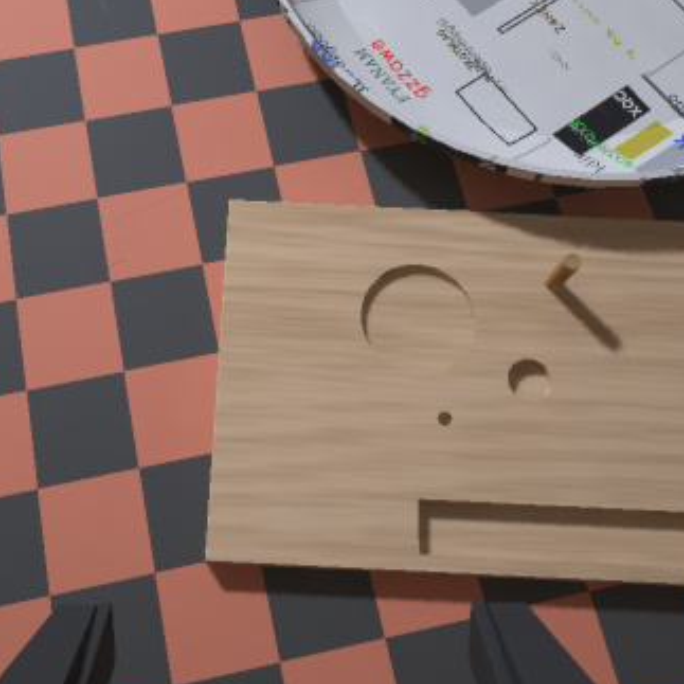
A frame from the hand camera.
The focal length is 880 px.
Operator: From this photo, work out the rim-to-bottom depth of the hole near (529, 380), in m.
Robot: 0.005 m
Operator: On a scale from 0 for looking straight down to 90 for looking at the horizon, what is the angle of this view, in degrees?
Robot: 17 deg
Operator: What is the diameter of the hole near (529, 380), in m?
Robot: 0.015 m
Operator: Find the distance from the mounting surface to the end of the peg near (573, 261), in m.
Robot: 0.022 m
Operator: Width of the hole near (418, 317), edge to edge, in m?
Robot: 0.041 m
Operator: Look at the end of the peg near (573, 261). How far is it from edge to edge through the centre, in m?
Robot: 0.006 m
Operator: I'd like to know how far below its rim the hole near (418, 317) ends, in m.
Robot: 0.003 m
